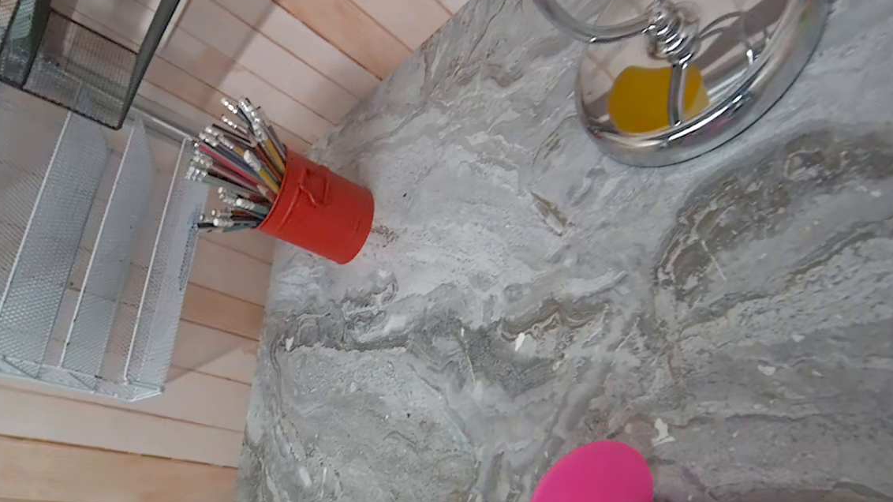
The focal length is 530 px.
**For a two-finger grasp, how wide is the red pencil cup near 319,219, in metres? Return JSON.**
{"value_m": 0.108}

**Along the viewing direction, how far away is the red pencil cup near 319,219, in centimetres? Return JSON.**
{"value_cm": 57.3}

